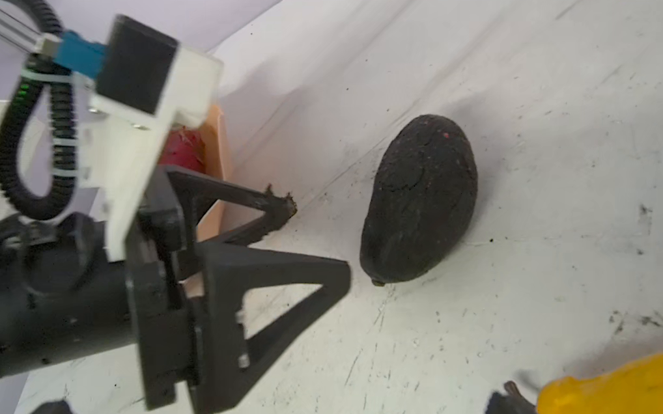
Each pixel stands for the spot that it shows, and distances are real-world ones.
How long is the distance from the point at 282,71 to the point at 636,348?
37.7 centimetres

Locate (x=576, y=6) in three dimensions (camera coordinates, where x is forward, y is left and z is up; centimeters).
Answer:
(27.2, -14.1, 11.1)

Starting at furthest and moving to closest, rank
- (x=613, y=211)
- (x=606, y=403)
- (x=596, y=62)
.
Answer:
(x=596, y=62), (x=613, y=211), (x=606, y=403)

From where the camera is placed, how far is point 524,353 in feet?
0.729

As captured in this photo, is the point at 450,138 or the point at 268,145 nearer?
the point at 450,138

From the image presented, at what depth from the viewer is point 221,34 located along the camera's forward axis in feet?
2.139

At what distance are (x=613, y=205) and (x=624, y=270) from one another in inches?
1.13

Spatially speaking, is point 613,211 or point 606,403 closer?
point 606,403

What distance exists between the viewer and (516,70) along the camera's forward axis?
281mm

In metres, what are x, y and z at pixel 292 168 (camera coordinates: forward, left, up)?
(0.393, 0.038, 0.034)

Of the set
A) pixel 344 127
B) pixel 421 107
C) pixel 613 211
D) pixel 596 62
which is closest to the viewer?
pixel 613 211

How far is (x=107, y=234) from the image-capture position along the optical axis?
0.162 m

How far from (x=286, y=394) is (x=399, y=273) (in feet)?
0.393

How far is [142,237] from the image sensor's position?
167mm

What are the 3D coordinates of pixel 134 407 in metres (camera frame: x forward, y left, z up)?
(0.413, 0.192, -0.180)

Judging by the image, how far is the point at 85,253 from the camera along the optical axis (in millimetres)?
166

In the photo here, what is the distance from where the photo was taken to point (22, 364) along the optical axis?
0.528 ft

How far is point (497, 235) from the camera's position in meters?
0.251

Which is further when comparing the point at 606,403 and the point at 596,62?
the point at 596,62

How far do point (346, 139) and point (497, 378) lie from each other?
0.643 feet

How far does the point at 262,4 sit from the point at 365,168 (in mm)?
374

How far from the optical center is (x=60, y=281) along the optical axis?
6.31 inches

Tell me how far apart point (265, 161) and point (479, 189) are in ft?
0.731
